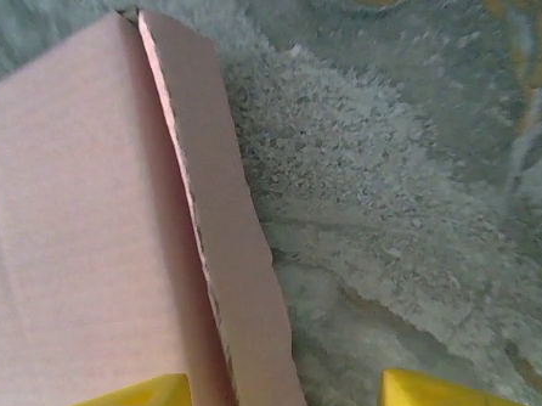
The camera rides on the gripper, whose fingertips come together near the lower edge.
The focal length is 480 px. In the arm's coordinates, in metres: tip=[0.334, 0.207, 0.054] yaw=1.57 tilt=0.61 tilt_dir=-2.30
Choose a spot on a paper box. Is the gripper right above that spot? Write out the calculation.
Paper box: pixel (57, 280)
Where the gripper would land: (349, 341)
Gap right in the picture ~ -0.061 m
Gap up in the picture ~ 0.019 m
Picture right, in the arm's axes = (cos(yaw), sin(yaw)) = (cos(1.57), sin(1.57)) = (0.001, 1.000)
Picture up, in the arm's axes = (-sin(yaw), cos(yaw)) = (-1.000, 0.001)
Move = gap right * picture right + gap up * picture up = -0.061 * (0.001, 1.000) + 0.019 * (-1.000, 0.001) = (-0.019, -0.061) m
New position = tip + move = (0.334, 0.207) + (-0.019, -0.061) = (0.315, 0.146) m
Length of the move = sqrt((-0.019)**2 + (-0.061)**2) = 0.064 m
Lined up (within 0.02 m)? 0.064 >= 0.02, so no
